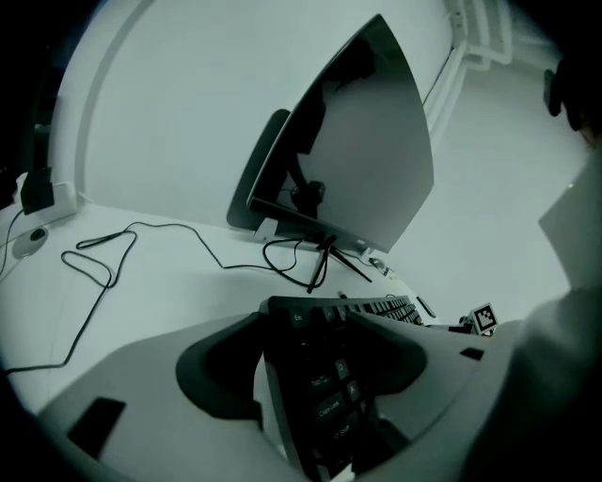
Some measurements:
Estimate the real-world distance between pixel 328,121 and pixel 276,289. No need to be exact. Answer in a sentence.

Going straight from pixel 328,121 to pixel 276,289 covers 26 cm.

I want to know how far pixel 323,177 is from the camera. No need to be exact. Answer in a sentence.

Looking through the camera, pixel 323,177 is about 20 cm away.

How far apart are pixel 271,251 and pixel 420,270 in real space, point to point? No need to be exact. Answer in a sentence.

From pixel 271,251 to pixel 420,270 it is 96 cm.

I'd like to know the distance between pixel 403,139 and pixel 334,151. No need to be exact. Answer in a sentence.

Pixel 403,139 and pixel 334,151 are 19 cm apart.

Estimate the depth separation of pixel 403,139 relative to pixel 328,121. No need to be exact. Answer in a sentence.

The additional distance from the camera to pixel 403,139, beyond pixel 328,121, is 8 cm.

